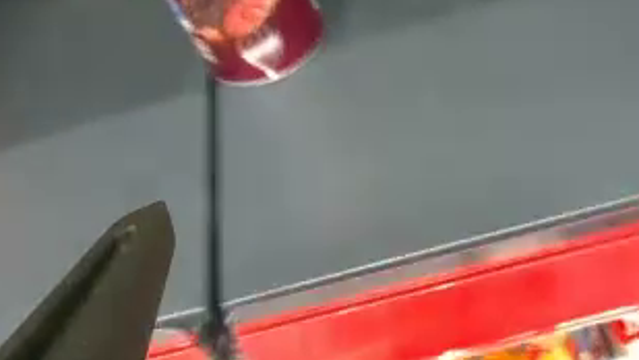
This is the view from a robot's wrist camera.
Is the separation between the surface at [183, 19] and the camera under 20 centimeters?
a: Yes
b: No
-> b
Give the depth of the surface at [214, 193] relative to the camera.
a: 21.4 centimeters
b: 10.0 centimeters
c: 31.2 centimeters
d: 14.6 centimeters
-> c
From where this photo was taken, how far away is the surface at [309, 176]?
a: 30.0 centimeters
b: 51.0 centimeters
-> a
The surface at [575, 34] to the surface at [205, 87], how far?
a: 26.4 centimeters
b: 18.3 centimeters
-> b
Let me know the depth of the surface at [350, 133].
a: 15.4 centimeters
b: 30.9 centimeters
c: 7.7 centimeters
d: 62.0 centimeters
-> b
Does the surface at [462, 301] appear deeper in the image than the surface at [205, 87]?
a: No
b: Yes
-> a
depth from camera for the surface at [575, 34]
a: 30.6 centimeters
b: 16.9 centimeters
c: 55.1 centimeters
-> a
